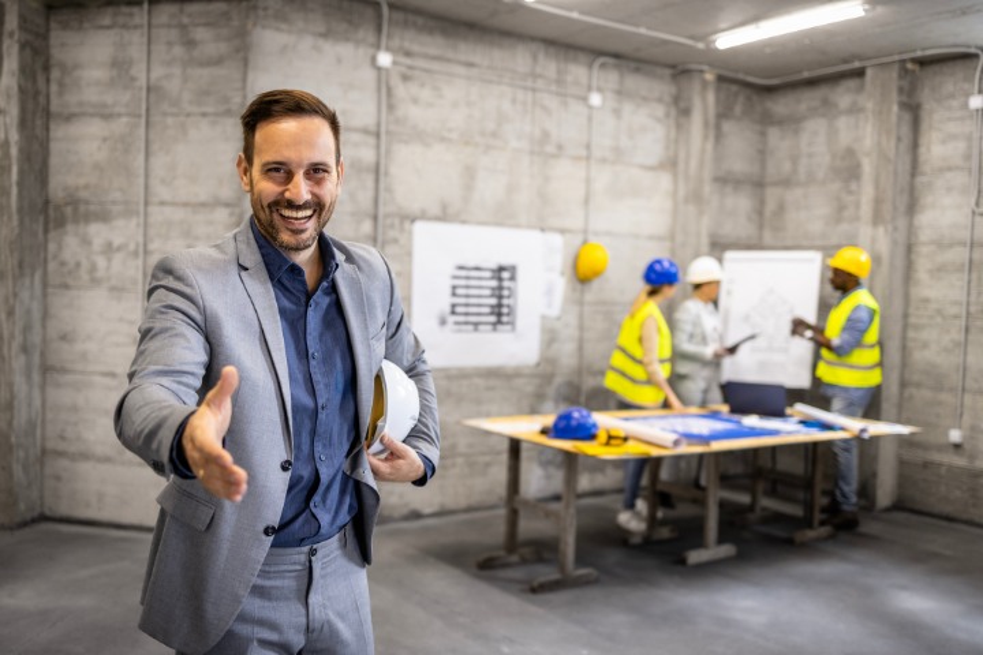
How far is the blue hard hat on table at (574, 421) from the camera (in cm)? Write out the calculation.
Edge pixels: (550, 427), (598, 427)
Actual size: about 26.4 cm
Size in pixels = 598 - 550 = 48 px
Focal length: about 840 px
Depth = focal length * actual size / size in pixels = 840 * 26.4 / 48 = 462.0 cm
